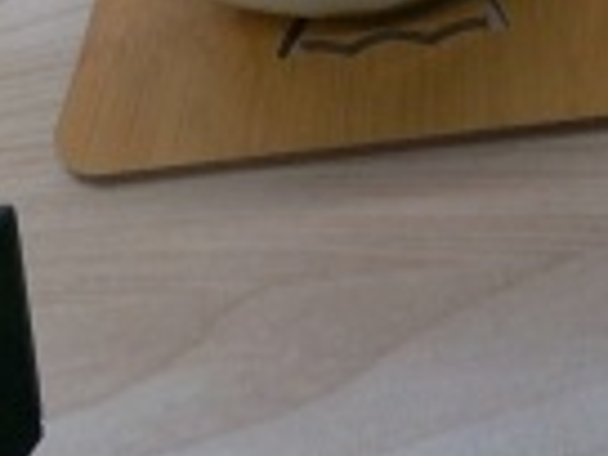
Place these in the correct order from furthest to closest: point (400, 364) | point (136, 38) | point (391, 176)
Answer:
point (136, 38) → point (391, 176) → point (400, 364)

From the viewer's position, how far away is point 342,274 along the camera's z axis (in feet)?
0.558

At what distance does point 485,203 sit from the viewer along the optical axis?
16.9cm

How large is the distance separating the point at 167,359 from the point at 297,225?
32mm

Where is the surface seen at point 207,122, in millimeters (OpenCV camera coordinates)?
(-18, -21, 195)

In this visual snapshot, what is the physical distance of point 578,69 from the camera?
173 mm

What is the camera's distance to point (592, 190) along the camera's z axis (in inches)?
6.42

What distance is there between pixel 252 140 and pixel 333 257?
1.22 inches

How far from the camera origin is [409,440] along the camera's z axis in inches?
5.91

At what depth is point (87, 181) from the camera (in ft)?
0.661

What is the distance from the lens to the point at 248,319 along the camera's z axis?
171mm

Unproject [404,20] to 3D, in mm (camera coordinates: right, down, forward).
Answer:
(21, -42, 194)

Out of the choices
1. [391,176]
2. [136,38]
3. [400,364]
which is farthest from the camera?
[136,38]

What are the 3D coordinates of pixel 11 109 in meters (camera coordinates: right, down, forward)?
(-0.063, -0.026, 0.221)

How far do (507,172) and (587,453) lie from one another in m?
0.053

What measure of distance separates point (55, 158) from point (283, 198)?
5.4 centimetres

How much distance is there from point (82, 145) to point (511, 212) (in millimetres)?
89

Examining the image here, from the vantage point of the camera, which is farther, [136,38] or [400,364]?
[136,38]

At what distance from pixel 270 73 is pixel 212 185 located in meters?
0.026

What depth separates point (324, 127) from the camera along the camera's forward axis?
18.5 centimetres

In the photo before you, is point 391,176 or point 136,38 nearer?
point 391,176

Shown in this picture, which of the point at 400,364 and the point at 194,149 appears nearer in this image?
the point at 400,364

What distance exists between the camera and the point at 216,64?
20.4 cm
